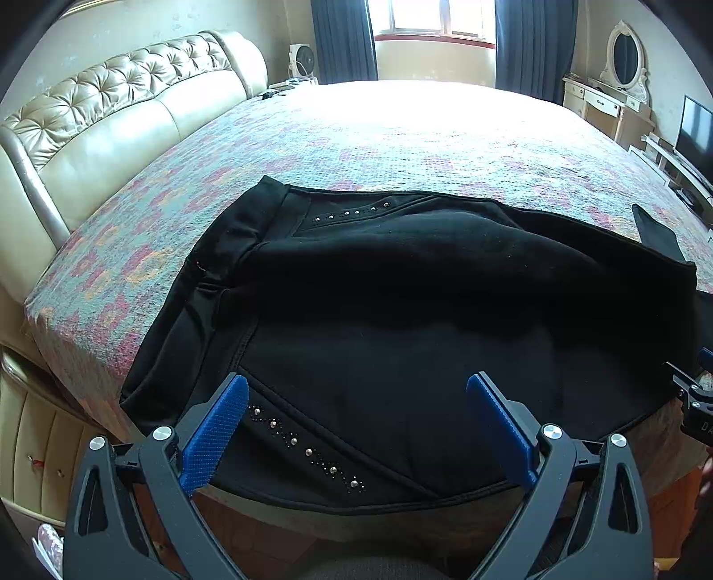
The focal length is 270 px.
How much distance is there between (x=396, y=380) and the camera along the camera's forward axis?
173mm

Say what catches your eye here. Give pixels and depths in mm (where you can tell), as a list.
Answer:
- patterned quilt (401, 147): 461 mm
- tufted cream headboard (111, 120)
- bedside cabinet (31, 446)

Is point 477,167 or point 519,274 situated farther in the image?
point 477,167

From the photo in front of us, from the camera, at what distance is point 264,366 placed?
0.187 metres

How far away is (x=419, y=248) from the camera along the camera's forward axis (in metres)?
0.209

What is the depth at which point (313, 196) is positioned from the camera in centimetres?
32.6

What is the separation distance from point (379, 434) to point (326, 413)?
0.036 meters

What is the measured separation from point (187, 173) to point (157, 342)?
56.5 centimetres

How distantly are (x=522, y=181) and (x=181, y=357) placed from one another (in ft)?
1.669

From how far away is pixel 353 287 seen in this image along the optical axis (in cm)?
21.9

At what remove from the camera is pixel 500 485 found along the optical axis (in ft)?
0.401

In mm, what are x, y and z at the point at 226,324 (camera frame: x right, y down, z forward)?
(-112, 25, 215)

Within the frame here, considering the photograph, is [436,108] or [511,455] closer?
[511,455]

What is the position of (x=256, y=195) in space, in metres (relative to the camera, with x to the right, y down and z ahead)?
(-0.120, -0.119, 0.295)

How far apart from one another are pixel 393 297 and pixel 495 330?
8.5cm

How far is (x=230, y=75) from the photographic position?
103.8 centimetres

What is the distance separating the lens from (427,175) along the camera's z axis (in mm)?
373

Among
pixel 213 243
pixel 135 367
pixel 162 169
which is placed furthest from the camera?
pixel 162 169
